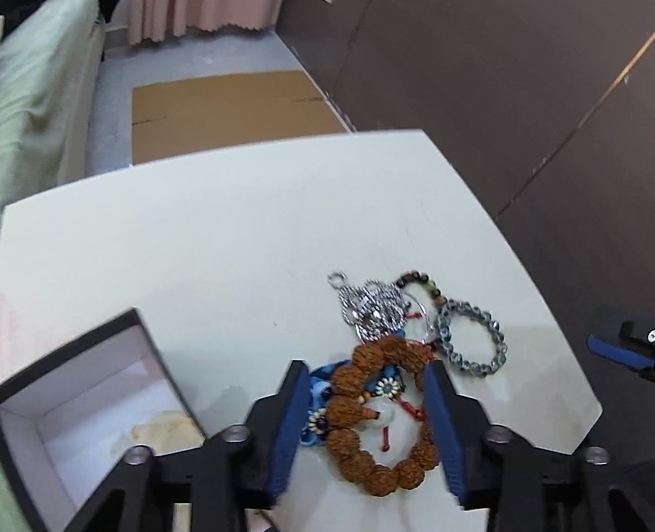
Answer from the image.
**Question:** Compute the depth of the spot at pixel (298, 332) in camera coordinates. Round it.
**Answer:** 21 centimeters.

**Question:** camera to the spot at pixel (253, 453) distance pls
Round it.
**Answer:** 7 centimeters.

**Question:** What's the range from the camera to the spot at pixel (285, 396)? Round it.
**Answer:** 9 centimeters.

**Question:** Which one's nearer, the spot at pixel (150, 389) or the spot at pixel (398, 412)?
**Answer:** The spot at pixel (150, 389).

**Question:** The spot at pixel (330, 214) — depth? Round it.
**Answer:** 27 centimeters.

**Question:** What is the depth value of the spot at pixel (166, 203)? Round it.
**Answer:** 24 centimeters.

